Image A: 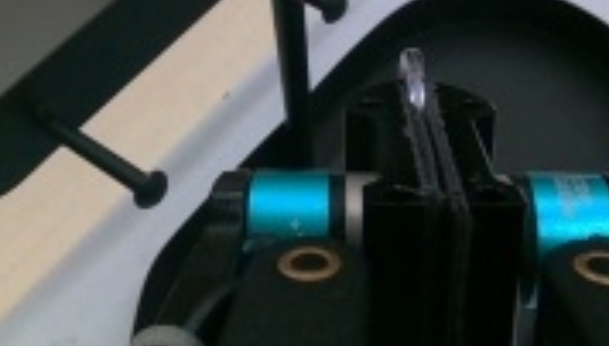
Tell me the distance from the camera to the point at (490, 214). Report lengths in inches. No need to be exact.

3

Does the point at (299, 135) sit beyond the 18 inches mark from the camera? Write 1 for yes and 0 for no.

0

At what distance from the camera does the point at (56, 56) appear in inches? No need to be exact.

7

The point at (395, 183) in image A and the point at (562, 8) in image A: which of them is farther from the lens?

point at (562, 8) in image A

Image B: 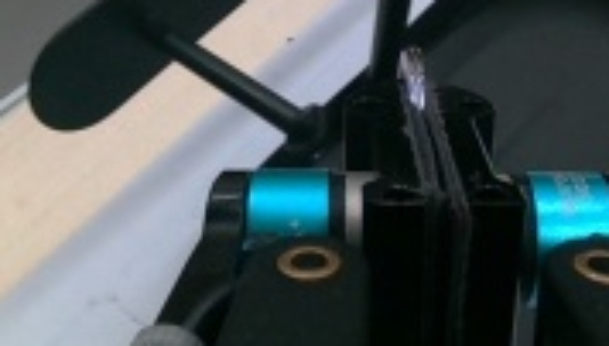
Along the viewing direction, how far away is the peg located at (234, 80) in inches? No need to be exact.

5

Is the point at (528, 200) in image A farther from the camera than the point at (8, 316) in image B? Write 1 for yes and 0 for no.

0

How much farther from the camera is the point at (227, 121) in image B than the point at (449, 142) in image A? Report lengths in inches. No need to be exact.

10

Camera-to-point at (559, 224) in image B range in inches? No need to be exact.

3

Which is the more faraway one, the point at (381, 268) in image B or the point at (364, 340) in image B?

point at (381, 268) in image B

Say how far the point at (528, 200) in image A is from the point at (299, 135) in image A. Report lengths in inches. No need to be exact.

10

